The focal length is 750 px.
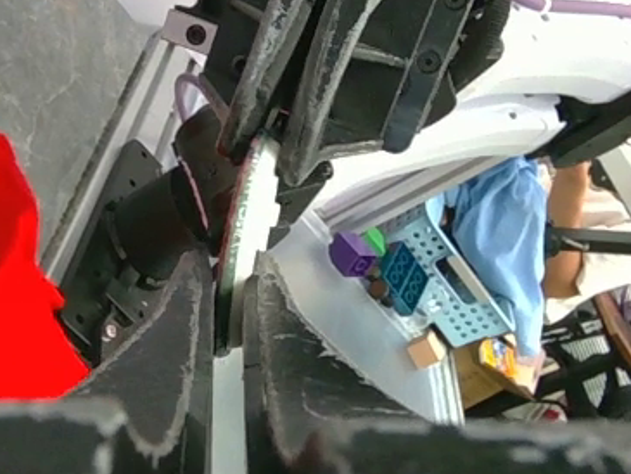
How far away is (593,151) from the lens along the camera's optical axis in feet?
1.80

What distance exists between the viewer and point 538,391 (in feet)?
12.49

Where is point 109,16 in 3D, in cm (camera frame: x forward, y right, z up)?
(63.6, -18.3, 19.5)

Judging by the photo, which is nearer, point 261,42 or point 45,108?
point 261,42

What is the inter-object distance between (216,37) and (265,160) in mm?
83

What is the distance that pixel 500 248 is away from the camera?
1035 millimetres

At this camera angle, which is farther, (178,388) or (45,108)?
(45,108)

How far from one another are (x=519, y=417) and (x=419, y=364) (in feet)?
10.57

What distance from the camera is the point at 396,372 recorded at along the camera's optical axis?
83.4cm

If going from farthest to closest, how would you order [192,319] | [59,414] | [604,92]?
[604,92] > [192,319] > [59,414]

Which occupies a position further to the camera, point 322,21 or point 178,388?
point 322,21

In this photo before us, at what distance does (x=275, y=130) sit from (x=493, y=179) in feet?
3.16

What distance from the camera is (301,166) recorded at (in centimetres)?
14.2

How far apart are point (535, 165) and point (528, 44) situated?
72.1cm

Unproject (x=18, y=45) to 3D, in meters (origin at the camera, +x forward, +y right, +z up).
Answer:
(0.501, -0.210, 0.135)

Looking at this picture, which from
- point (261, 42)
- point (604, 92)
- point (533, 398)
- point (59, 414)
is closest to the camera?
point (59, 414)

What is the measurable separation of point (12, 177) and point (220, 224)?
0.12 metres

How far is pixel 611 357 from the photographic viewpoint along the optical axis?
138.96 inches

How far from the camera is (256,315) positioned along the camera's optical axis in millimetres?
109

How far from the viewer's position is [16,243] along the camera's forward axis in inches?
13.71

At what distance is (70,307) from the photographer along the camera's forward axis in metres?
0.42

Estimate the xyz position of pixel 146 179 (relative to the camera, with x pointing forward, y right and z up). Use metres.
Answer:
(0.554, -0.128, 0.044)

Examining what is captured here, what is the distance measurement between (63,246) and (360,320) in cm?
42.5
